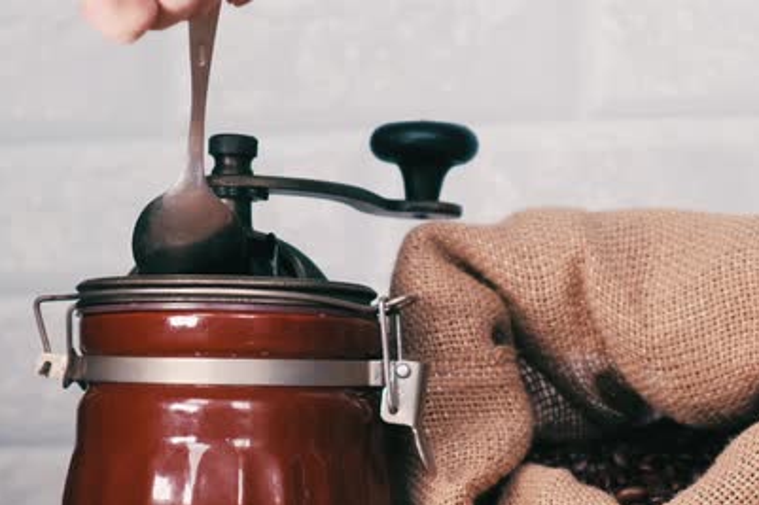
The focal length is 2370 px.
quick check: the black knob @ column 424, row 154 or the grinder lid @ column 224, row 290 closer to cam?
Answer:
grinder lid
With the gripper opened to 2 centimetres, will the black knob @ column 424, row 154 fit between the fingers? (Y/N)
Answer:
N
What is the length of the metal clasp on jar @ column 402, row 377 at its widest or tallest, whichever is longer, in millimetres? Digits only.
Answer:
54
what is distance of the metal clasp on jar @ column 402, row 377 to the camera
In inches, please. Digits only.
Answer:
28.8
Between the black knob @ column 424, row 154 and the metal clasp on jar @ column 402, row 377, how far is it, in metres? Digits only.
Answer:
0.117
